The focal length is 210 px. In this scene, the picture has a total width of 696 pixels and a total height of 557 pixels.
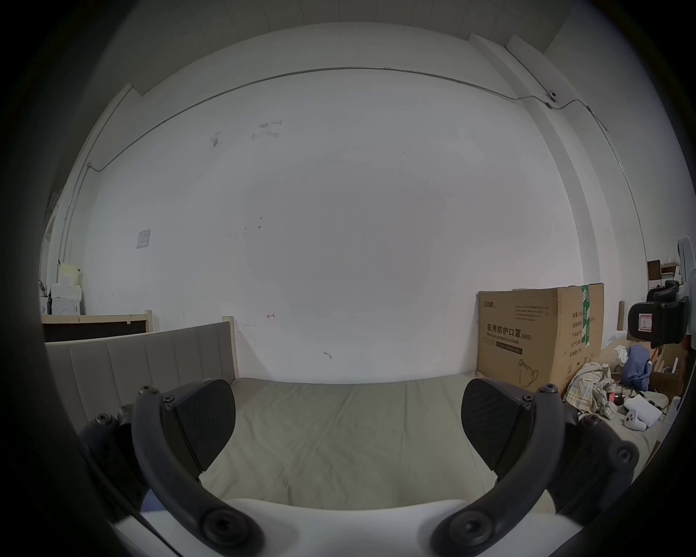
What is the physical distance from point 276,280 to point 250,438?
0.84 meters

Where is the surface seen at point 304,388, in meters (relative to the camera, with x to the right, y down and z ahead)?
(-0.241, 0.595, 1.008)

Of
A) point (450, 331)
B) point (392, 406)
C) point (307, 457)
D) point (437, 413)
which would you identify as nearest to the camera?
point (307, 457)

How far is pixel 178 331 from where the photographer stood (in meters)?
0.67

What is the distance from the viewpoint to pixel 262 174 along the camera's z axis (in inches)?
48.16

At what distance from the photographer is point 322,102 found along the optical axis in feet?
4.20

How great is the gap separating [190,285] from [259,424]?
3.554ft

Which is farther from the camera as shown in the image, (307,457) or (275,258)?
(275,258)

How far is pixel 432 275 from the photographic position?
113.2 cm

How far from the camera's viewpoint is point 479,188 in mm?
1153

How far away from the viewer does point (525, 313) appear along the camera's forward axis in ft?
2.26

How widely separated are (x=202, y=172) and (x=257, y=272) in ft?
3.47

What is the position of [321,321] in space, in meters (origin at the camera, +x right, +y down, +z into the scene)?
(-0.152, 0.238, 1.130)

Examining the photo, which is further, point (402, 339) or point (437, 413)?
point (402, 339)

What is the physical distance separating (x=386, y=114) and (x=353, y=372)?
6.000 feet

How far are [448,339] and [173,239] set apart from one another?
2072 mm

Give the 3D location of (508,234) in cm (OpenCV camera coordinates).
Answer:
(110.7, -31.1, 112.0)

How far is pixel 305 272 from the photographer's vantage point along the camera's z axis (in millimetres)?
1157

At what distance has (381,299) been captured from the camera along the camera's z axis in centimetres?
113.1

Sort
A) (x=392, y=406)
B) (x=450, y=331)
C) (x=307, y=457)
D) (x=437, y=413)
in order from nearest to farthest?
(x=307, y=457) < (x=437, y=413) < (x=392, y=406) < (x=450, y=331)

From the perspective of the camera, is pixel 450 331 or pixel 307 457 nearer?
pixel 307 457

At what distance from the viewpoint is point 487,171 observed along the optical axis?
1.16 m

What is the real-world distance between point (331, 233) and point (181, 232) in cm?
117.4
